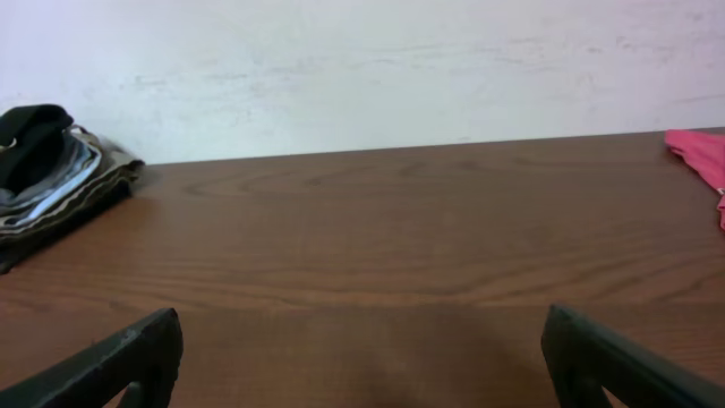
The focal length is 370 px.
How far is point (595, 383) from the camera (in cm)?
7.6
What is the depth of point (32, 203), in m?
0.440
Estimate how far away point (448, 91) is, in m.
0.548
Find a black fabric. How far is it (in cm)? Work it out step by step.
Pixel: (34, 125)
Endpoints: (36, 105), (36, 183)
Size in pixels = 183 - 105 = 78 px
True size ≈ 10.7 cm
Distance = focal length × true size / size in pixels = 370 × 10.7 / 78 = 50.8 cm
